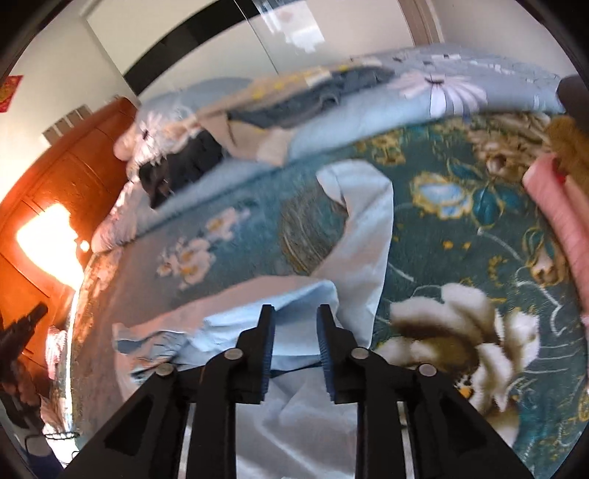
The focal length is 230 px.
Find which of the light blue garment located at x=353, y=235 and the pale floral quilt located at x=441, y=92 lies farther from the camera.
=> the pale floral quilt
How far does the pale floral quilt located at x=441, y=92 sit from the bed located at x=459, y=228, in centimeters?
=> 28.5 cm
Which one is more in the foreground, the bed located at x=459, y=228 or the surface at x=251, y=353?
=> the surface at x=251, y=353
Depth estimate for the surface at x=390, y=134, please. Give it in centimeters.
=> 32.0 cm
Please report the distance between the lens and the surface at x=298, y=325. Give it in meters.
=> 0.162 m
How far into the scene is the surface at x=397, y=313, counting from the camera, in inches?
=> 6.6 in
